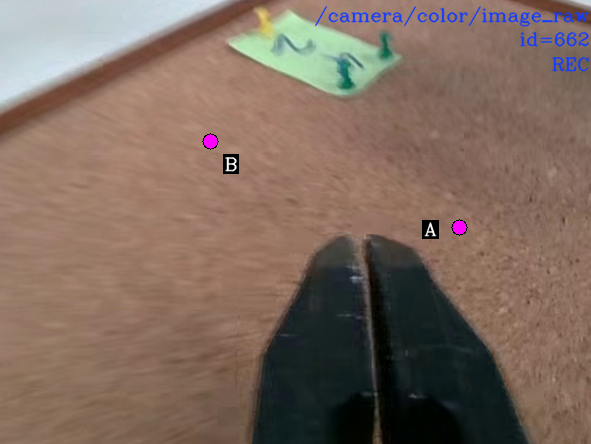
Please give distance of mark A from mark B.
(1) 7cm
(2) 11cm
(2)
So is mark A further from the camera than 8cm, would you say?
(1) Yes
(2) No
(1)
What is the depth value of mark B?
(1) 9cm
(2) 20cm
(2)
